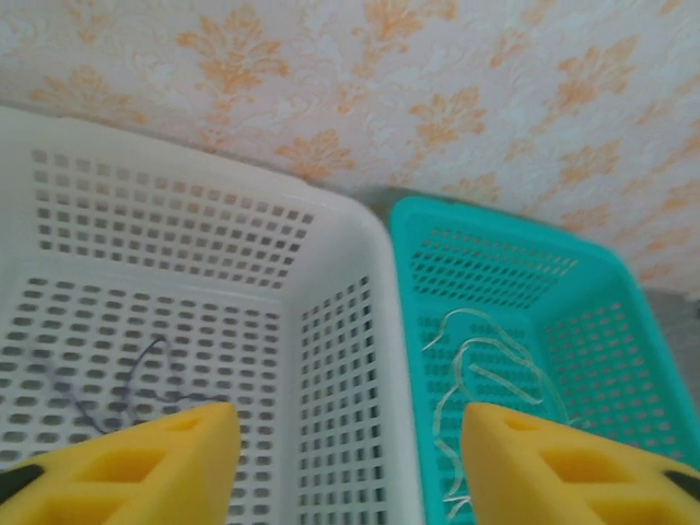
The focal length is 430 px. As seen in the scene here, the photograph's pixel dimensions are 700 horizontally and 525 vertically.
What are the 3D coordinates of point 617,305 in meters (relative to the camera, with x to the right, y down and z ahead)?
(0.251, 0.039, 0.393)

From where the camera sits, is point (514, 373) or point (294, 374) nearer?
point (294, 374)

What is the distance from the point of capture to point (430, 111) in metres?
0.283

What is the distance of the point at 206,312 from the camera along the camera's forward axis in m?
0.315

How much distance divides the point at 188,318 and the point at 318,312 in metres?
0.094

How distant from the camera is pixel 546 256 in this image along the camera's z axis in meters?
0.389

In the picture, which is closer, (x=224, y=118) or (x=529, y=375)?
(x=224, y=118)

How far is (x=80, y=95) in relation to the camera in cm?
24.3

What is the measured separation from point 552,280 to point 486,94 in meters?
0.221

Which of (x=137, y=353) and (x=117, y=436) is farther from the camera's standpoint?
(x=137, y=353)

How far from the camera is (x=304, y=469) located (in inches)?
10.96

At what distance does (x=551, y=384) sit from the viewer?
16.57 inches

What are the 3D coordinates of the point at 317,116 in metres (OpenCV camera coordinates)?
(-0.017, -0.094, 0.276)

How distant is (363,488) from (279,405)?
0.096 meters

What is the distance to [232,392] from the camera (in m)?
0.296

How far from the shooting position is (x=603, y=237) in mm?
463

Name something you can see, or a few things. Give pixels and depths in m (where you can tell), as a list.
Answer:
- white basket (361, 235): 0.290 m
- purple cable (133, 370)

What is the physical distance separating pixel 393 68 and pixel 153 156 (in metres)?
0.148
